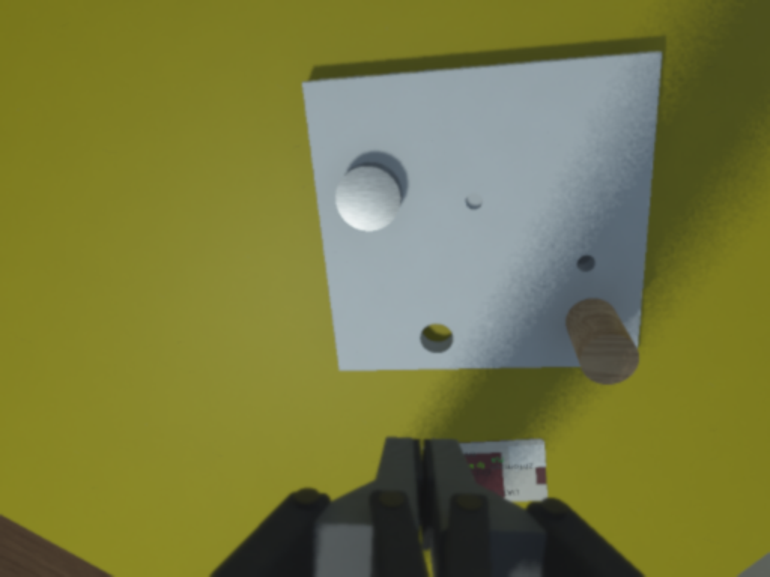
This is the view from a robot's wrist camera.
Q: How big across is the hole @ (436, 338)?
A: 21 mm
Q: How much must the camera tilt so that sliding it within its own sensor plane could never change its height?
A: 23°
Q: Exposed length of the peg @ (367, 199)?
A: 13 mm
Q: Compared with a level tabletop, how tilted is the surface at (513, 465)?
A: 0°
